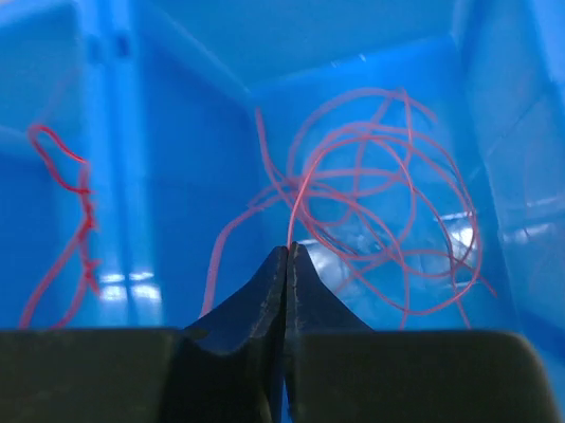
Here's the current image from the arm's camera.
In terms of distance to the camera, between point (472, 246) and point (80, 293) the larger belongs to point (80, 293).
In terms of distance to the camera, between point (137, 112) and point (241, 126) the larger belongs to point (241, 126).
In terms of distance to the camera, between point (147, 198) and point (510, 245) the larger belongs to point (510, 245).
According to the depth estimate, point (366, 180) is 23.1 centimeters from the camera.
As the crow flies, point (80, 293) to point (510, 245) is 25.6 centimeters.
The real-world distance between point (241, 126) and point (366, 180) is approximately 7.8 centimeters.
